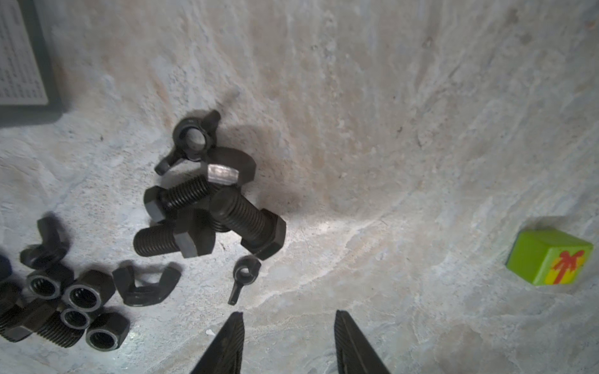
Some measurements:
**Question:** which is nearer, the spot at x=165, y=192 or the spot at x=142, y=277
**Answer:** The spot at x=165, y=192

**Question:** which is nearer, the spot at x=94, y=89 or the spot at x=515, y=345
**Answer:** The spot at x=94, y=89

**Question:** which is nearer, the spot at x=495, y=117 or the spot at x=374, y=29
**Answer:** The spot at x=374, y=29

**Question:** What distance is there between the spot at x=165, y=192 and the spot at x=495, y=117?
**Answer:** 18.8 centimetres

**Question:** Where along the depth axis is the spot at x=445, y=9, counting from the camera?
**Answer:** 11.0 centimetres

